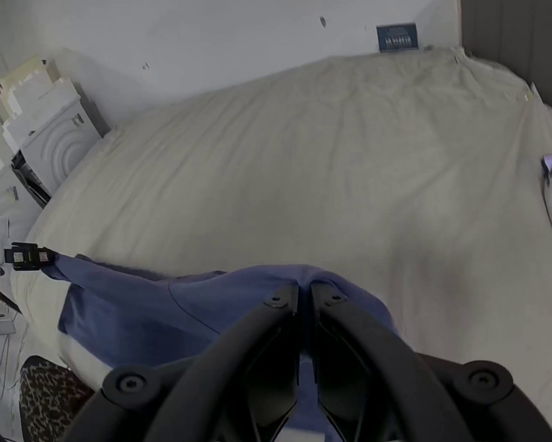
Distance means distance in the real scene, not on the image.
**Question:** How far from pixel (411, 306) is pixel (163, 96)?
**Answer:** About 57.9 inches.

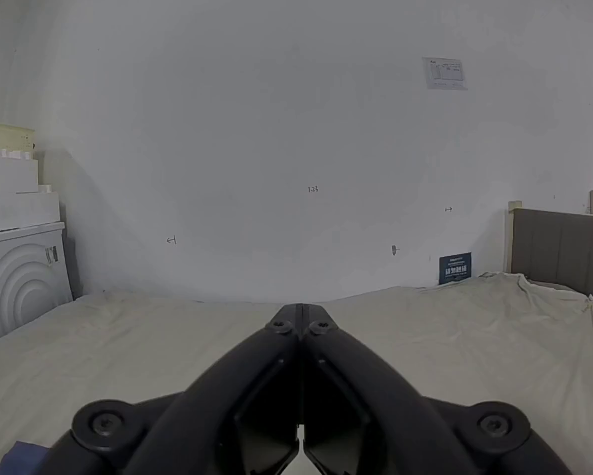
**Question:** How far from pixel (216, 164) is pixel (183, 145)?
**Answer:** About 7.0 inches.

